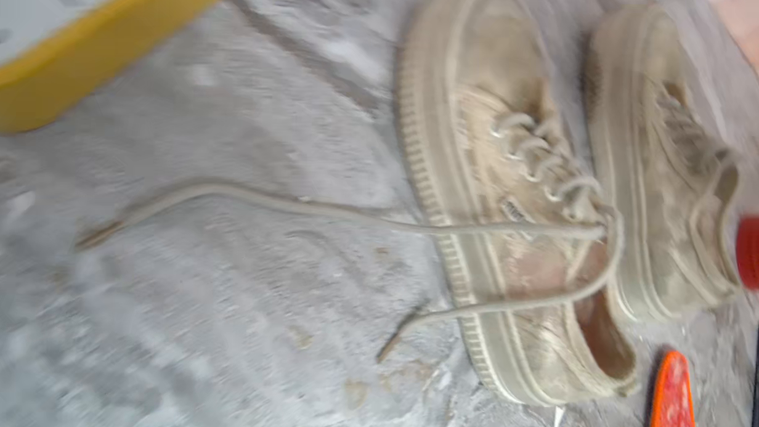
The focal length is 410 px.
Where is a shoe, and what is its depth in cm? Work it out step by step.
Position in the image: (665, 169)
Opposite edges: (645, 3), (684, 313)
Span in the image = √((684 − 645)² + (313 − 3)²) = 312 px
Real span ≈ 22.6 cm
Depth = focal length × real span / span in the image = 410 × 22.6 / 312 = 29.7 cm
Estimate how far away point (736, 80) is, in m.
0.514
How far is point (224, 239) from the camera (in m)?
0.194
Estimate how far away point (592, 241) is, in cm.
22.1
